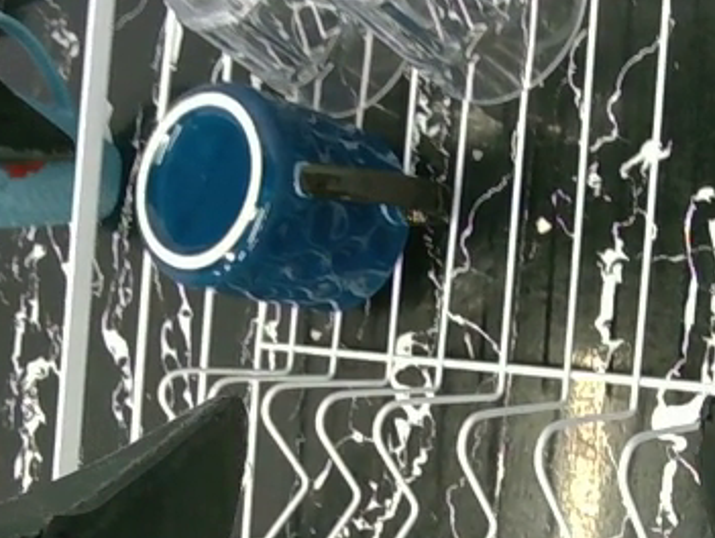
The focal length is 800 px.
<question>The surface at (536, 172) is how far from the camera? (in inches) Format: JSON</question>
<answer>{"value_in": 13.9}</answer>
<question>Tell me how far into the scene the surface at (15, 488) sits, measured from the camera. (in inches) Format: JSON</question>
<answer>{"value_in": 22.2}</answer>
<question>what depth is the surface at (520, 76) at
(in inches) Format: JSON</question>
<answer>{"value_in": 13.3}</answer>
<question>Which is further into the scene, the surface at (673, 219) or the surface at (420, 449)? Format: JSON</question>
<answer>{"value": "surface at (420, 449)"}</answer>
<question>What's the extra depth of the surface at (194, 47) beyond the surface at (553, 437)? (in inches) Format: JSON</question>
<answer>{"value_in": 6.3}</answer>
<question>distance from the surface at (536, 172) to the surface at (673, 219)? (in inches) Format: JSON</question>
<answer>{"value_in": 2.6}</answer>
